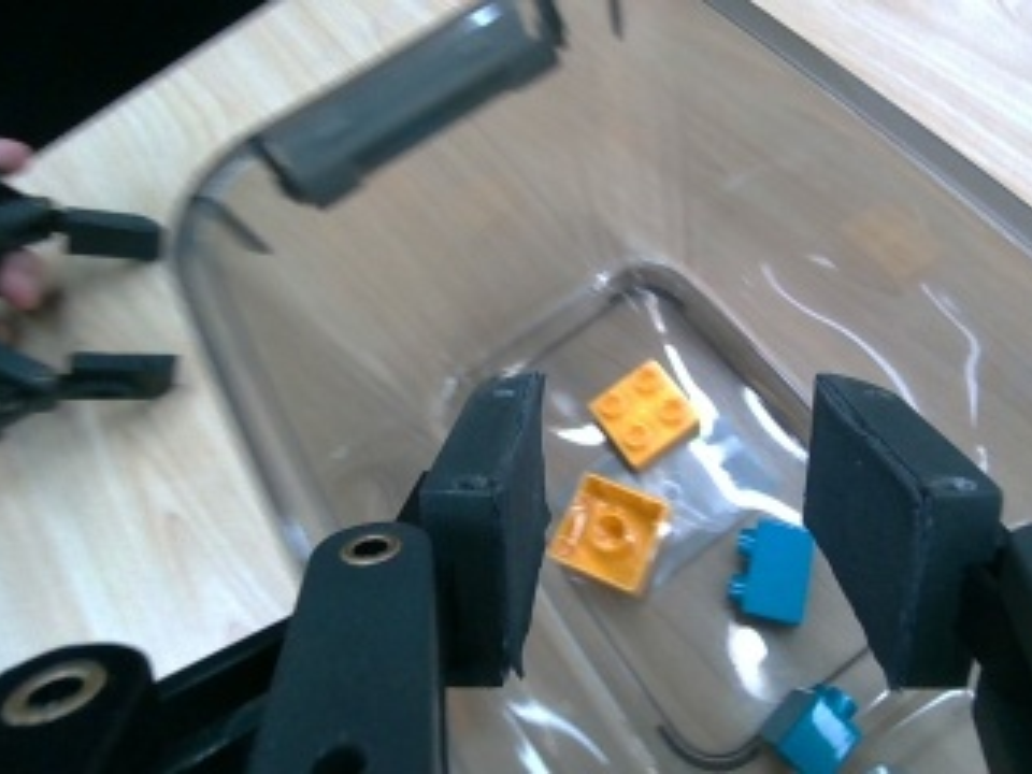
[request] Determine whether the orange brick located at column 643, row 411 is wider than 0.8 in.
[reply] Yes
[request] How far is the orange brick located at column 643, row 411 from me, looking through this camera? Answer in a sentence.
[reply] The depth of the orange brick located at column 643, row 411 is 27 cm.
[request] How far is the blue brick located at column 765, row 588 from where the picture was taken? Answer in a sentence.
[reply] The depth of the blue brick located at column 765, row 588 is 23 cm.
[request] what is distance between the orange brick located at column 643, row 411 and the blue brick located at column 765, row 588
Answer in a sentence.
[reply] The distance from the orange brick located at column 643, row 411 to the blue brick located at column 765, row 588 is 8 cm.
